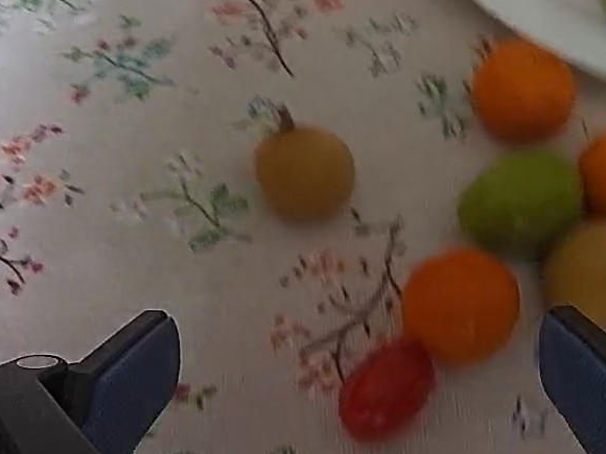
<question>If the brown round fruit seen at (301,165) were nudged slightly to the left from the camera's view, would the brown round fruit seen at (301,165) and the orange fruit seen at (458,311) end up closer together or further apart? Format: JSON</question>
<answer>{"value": "further apart"}</answer>
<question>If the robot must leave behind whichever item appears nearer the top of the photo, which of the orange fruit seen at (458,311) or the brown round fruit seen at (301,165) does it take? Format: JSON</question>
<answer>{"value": "the orange fruit"}</answer>
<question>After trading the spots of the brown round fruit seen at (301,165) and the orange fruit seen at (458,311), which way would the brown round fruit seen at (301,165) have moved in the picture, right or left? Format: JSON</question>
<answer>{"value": "right"}</answer>
